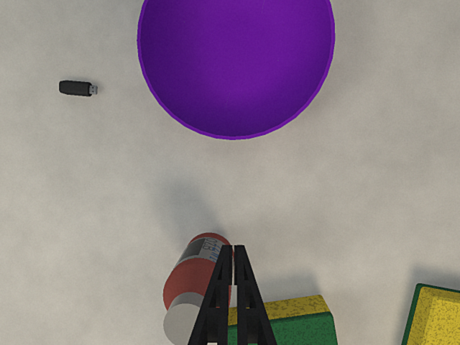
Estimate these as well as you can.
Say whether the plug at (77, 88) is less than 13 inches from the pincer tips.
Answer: yes
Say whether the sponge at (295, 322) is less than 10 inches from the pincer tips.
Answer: yes
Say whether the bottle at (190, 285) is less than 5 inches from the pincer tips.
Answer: yes
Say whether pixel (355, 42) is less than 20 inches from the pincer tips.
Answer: yes
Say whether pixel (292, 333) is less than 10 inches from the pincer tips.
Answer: yes
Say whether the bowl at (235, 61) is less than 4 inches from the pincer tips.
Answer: no
